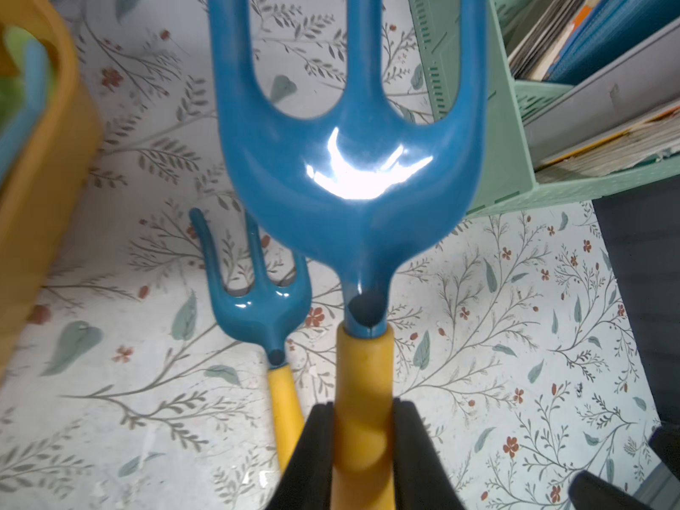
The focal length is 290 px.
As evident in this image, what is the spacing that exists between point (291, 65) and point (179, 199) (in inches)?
5.81

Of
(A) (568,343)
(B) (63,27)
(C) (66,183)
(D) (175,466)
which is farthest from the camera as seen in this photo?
(A) (568,343)

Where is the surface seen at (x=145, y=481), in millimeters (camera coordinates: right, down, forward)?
(-121, 134, 189)

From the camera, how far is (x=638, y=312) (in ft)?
1.285

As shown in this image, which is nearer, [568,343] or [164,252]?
[164,252]

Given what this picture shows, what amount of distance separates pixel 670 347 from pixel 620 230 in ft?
0.544

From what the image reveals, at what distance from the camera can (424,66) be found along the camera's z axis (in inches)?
12.01

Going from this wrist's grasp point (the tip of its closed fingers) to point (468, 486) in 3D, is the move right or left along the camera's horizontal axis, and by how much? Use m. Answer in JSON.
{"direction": "right", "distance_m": 0.114}

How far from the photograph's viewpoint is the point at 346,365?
0.087 meters

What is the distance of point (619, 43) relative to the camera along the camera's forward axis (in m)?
0.231

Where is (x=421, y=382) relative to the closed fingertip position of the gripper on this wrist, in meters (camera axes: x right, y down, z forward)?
(0.068, 0.059, 0.162)

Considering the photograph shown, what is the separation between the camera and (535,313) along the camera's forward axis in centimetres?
31.5

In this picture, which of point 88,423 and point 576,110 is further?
point 576,110

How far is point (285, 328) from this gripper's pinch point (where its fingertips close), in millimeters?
130

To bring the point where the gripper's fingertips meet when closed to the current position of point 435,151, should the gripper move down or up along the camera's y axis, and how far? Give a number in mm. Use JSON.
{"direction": "up", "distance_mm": 76}

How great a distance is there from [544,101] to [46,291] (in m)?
0.407

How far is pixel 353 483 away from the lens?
8.3cm

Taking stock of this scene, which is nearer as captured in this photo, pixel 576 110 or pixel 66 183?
pixel 66 183

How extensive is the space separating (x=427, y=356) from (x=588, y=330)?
244 mm

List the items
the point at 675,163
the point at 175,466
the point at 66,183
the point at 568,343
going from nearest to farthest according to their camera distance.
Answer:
1. the point at 66,183
2. the point at 175,466
3. the point at 675,163
4. the point at 568,343

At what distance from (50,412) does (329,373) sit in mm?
170

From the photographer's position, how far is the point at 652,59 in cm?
19.6

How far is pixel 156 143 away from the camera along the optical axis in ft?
0.712

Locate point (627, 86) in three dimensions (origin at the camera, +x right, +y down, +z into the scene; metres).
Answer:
(0.230, -0.126, 0.213)

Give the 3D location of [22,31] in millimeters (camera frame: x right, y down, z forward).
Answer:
(-170, -113, 166)

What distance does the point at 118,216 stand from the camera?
20.4 centimetres

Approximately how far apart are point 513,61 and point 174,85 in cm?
29.0
